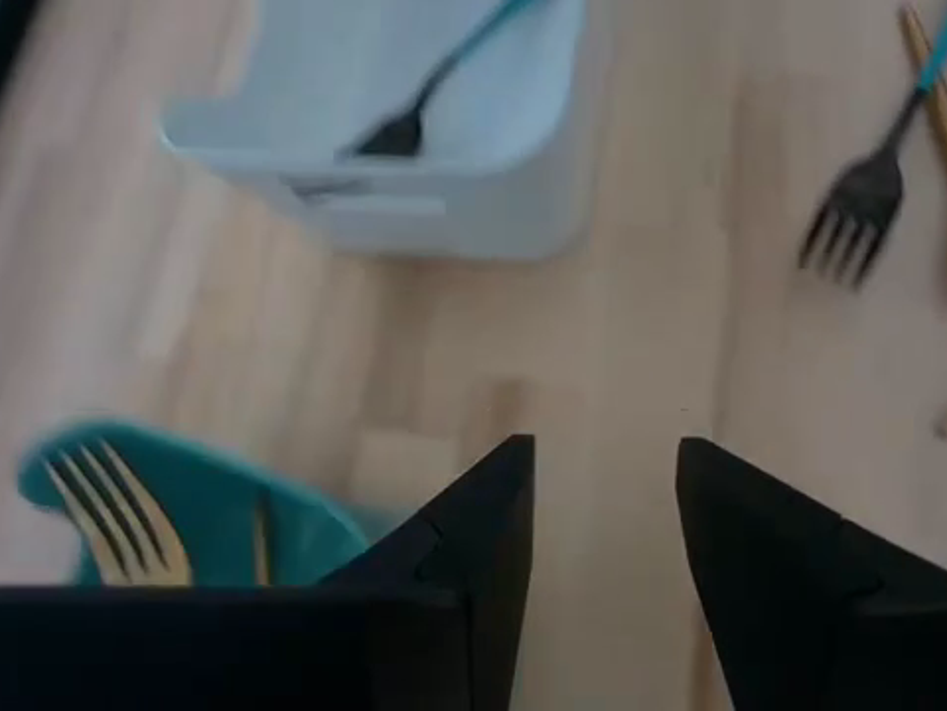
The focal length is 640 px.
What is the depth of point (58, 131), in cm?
32.9
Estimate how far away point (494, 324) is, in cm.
25.4
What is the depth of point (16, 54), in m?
0.35
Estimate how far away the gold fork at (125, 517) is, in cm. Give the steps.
True size ≈ 2.3 cm
Edges: (86, 538), (156, 502)
Size in the image = √((156 − 86)² + (538 − 502)²) = 79 px
Depth = focal length × true size / size in the image = 640 × 2.3 / 79 = 18.6 cm
